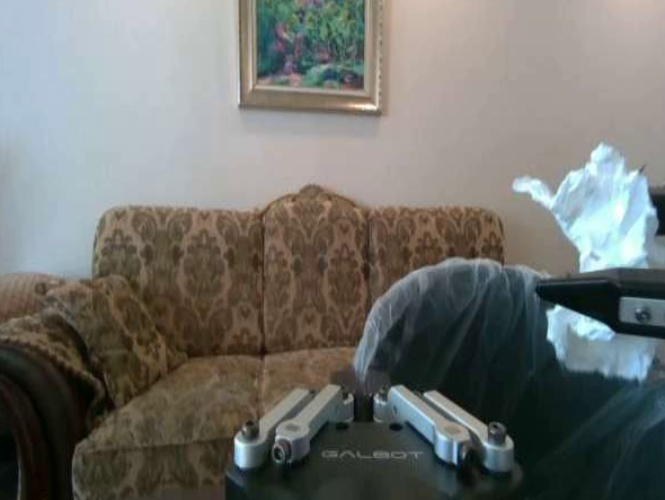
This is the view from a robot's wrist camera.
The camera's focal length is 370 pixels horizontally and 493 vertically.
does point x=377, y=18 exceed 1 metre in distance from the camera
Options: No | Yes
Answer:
Yes
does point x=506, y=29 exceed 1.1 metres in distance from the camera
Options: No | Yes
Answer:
Yes
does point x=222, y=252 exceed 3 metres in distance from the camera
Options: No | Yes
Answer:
No
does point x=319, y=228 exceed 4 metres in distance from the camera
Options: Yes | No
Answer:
No
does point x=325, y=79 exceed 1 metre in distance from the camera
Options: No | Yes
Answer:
Yes
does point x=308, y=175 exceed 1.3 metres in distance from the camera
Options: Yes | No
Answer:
Yes
